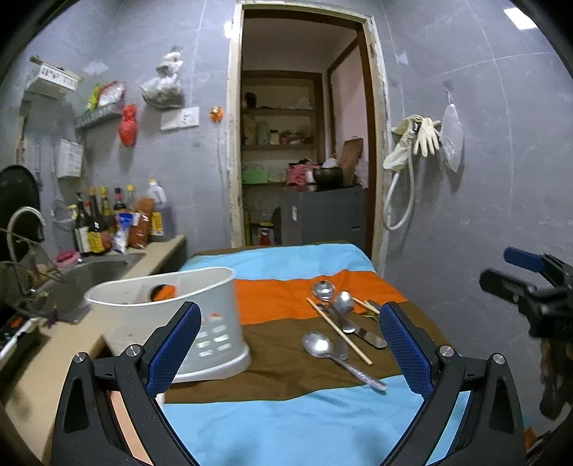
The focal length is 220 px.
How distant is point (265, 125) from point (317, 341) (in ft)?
7.15

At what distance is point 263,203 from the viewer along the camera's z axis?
7.112 feet

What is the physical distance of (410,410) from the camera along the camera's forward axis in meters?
0.16

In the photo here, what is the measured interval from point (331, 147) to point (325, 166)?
748 mm

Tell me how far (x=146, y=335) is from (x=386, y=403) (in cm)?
26.8

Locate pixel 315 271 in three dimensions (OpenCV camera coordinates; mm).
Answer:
(66, 70, 525)

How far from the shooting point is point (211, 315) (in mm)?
212

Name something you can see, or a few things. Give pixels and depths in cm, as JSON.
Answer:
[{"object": "white plastic holder", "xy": [211, 323], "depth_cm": 21.4}]

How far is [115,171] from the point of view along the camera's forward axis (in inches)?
29.00

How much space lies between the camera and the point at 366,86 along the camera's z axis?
0.92 meters

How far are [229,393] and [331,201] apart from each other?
49.81 inches

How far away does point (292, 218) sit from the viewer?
1.51 metres

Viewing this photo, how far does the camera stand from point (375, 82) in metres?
0.85

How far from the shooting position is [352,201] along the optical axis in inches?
54.45

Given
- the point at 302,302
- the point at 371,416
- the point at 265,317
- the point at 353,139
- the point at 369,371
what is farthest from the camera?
the point at 353,139

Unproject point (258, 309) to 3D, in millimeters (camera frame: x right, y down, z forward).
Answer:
(-53, 121, 381)

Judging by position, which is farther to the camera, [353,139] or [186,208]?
[353,139]

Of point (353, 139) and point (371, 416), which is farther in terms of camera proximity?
point (353, 139)
